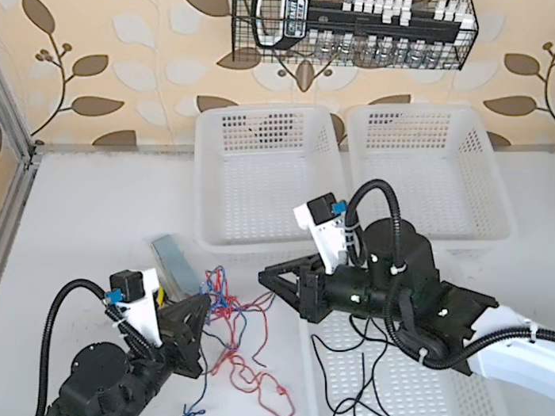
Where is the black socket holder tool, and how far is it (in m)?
(285, 17), 0.858 m
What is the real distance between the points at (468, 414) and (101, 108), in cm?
87.4
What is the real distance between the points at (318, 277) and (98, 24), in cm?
65.1
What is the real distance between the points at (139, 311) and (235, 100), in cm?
60.8
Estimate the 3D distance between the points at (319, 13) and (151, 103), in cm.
44.9
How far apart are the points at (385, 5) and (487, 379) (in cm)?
52.9
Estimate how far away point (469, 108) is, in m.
1.165
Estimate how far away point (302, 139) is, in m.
1.189
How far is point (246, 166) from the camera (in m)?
1.196
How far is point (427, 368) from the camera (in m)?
0.600
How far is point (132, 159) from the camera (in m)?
1.221
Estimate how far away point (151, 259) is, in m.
1.058
